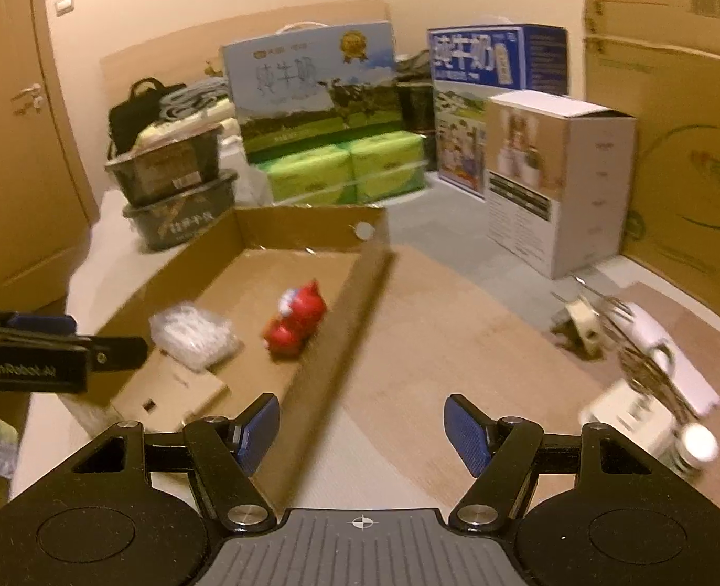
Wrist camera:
Compute the depth of point (319, 241) in camera coordinates. No need to be exact. Reply in plain English.
Answer: The distance from the camera to point (319, 241) is 493 millimetres.
Estimate the camera's range to point (586, 417). No need to be exact. Reply in plain English.
Answer: Looking through the camera, point (586, 417) is about 232 millimetres away.
Would you say point (632, 404) or point (96, 544) is farther from the camera? Reply in plain English.
Answer: Of the two, point (632, 404) and point (96, 544), the farther is point (632, 404).
Compared with point (670, 111), is point (116, 132) closer to the camera?
Answer: no
What depth would a depth sensor at the camera report for point (139, 417)? No need to be exact. Reply in plain English.
Answer: The depth of point (139, 417) is 286 millimetres.
